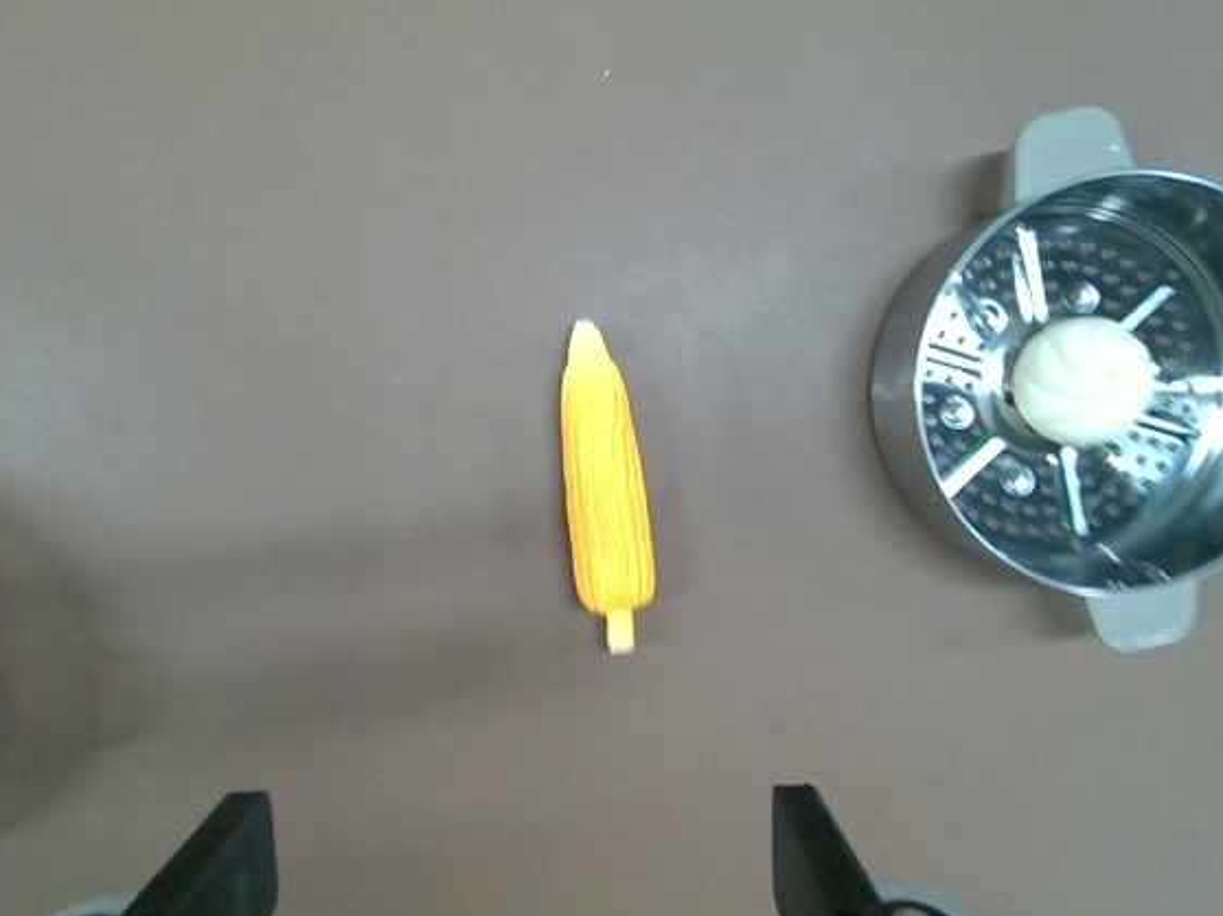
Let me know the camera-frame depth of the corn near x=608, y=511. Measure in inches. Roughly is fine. 20 in
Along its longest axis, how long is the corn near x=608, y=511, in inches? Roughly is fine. 8 in
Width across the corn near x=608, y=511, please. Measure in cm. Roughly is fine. 5 cm
